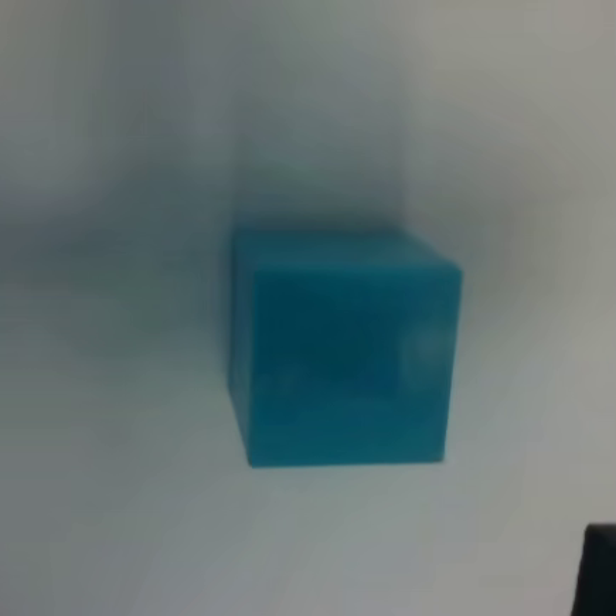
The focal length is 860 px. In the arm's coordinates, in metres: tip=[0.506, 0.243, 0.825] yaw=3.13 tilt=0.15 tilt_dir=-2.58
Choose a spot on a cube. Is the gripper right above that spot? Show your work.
Cube: at (346, 346)
Going straight down, the gripper lands at: (249, 432)
Error right in the picture ≈ 0.019 m
Error up in the picture ≈ 0.016 m
Picture right, in the arm's axes = (cos(yaw), sin(yaw)) = (cos(3.13), sin(3.13)) = (-1.000, 0.012)
Picture up, in the arm's axes = (-sin(yaw), cos(yaw)) = (-0.012, -1.000)
Move = error right × picture right + error up × picture up = 0.019 × (-1.000, 0.012) + 0.016 × (-0.012, -1.000) = (-0.019, -0.016) m
Goal = tip + move = (0.506, 0.243) + (-0.019, -0.016) = (0.487, 0.227) m
Length of the move = √((-0.019)² + (-0.016)²) = 0.025 m
Lined up (within 0.02 m)? 0.025 ≥ 0.02, so no
